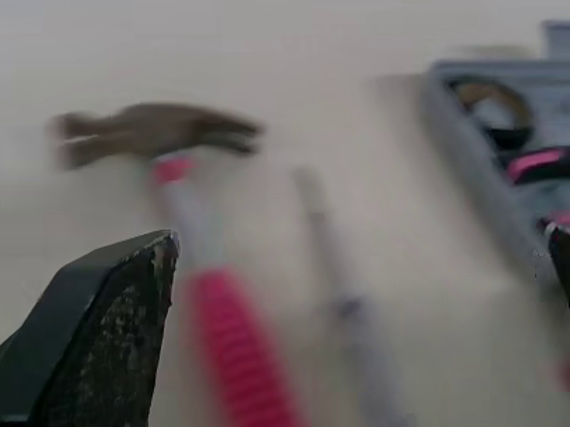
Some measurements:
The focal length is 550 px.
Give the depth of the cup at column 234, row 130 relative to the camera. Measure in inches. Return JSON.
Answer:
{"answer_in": null}
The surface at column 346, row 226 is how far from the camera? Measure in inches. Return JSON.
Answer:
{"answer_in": 7}
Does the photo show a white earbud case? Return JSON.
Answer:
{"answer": false}
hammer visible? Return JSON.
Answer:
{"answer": true}
